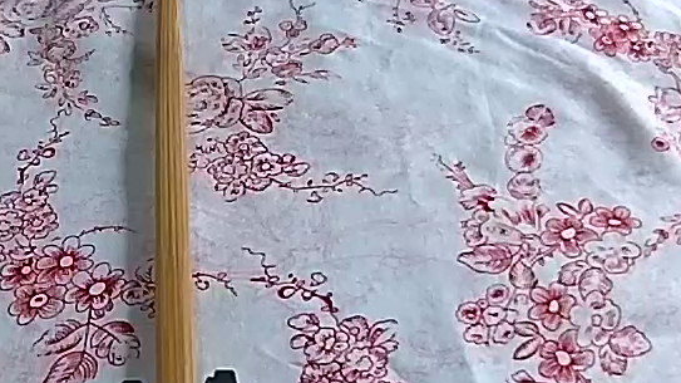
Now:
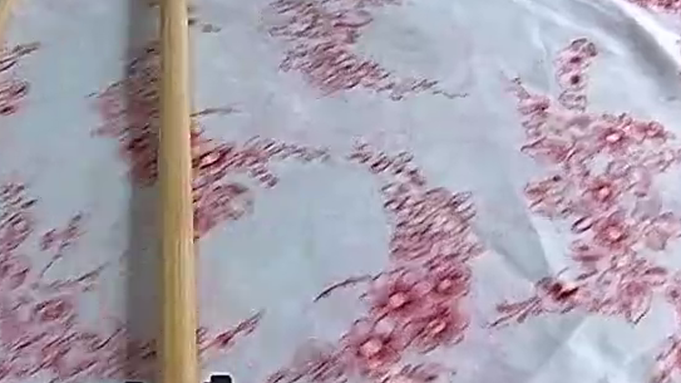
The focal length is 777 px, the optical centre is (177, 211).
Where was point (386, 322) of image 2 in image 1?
out of view
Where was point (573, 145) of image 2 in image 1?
[521, 246]
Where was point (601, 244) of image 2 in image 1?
[547, 373]
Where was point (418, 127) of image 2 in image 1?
[336, 238]
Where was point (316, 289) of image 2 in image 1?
out of view
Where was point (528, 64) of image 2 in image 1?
[473, 144]
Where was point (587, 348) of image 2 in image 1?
out of view
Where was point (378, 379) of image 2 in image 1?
out of view
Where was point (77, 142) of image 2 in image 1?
out of view
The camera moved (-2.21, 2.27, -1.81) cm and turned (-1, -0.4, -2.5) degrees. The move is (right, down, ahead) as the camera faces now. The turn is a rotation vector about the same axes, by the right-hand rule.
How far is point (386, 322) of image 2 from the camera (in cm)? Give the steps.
In image 1: out of view, so can't triangulate
Estimated depth ≈ 13.8 cm
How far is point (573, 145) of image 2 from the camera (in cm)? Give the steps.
In image 1: (521, 246)
Lens distortion: too large to triangulate
Estimated depth ≈ 16.3 cm
